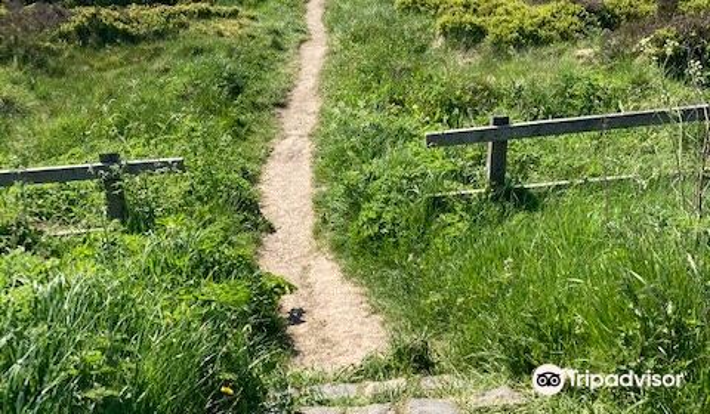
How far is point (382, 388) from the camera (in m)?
5.309
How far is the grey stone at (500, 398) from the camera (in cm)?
489.5
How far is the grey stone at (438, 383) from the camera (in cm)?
529.3
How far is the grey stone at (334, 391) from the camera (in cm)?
538.7
